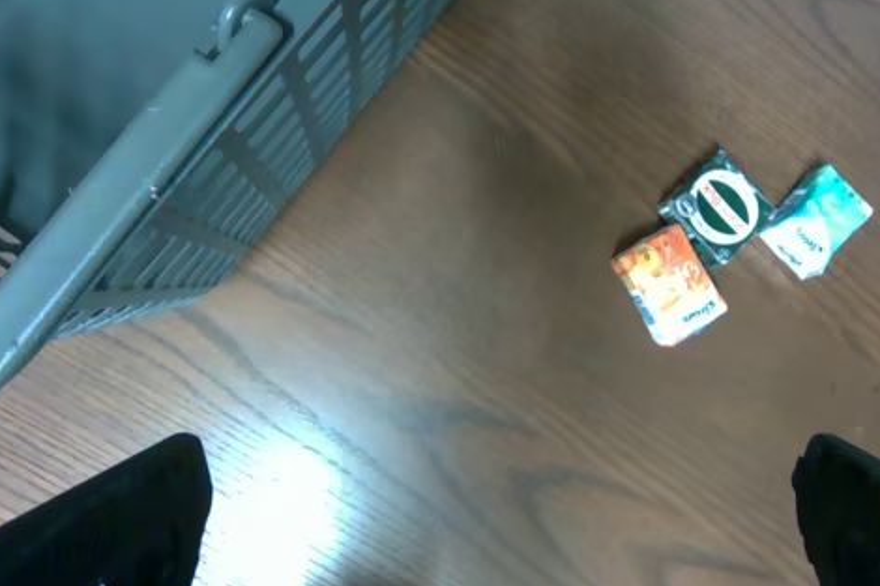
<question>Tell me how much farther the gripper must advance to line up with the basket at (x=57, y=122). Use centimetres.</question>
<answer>The forward offset of the basket at (x=57, y=122) from the gripper's fingertips along the gripper's pointing direction is 33.3 cm.</answer>
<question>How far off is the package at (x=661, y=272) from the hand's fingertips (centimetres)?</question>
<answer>The straight-line distance between the gripper tips and the package at (x=661, y=272) is 35.4 cm.</answer>
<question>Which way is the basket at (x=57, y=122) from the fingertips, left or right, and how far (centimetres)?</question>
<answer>Relative to the jaws, the side-to-side position of the basket at (x=57, y=122) is 29.8 cm left.</answer>
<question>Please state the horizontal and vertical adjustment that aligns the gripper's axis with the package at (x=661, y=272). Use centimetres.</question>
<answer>To center the package at (x=661, y=272) on the tool axis, the gripper moves 11.6 cm right and 12.7 cm down.</answer>
